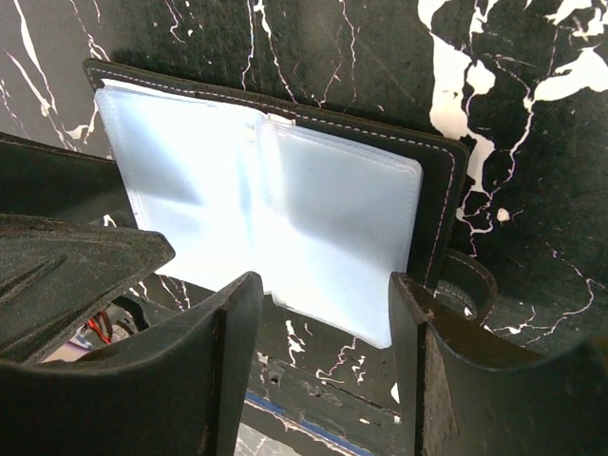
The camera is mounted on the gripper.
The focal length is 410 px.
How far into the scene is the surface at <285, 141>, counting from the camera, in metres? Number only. 0.144
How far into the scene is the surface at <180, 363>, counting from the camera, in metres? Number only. 0.075
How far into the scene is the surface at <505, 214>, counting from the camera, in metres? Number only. 0.124
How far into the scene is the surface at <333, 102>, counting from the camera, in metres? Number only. 0.134
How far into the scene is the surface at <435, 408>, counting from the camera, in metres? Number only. 0.072
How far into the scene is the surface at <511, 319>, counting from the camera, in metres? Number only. 0.146
